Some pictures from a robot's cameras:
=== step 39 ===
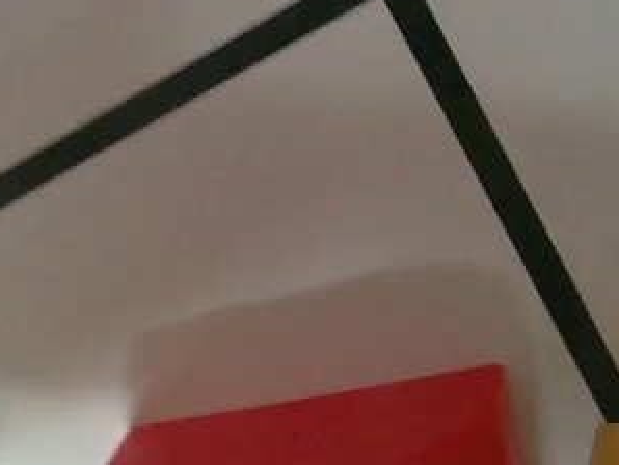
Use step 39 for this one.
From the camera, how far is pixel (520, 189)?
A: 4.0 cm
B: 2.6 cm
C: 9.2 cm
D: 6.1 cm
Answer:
C
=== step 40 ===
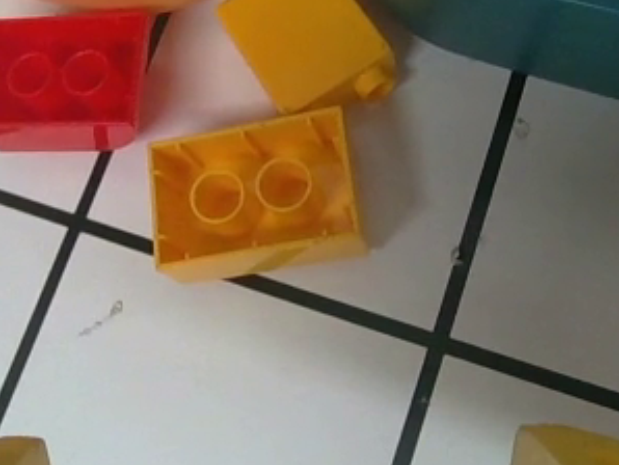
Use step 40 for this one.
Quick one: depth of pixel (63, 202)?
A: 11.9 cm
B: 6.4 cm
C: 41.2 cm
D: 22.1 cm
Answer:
D
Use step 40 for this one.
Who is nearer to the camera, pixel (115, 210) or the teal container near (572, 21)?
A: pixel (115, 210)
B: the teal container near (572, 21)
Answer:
B
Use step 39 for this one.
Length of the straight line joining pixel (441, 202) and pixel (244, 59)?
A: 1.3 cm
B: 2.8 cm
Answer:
B
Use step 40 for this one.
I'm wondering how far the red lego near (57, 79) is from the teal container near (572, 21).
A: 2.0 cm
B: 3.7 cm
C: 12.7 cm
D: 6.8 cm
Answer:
C
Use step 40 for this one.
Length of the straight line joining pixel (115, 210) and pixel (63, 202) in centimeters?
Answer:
1.6 cm
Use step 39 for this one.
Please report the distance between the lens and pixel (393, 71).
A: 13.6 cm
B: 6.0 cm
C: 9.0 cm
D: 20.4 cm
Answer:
C
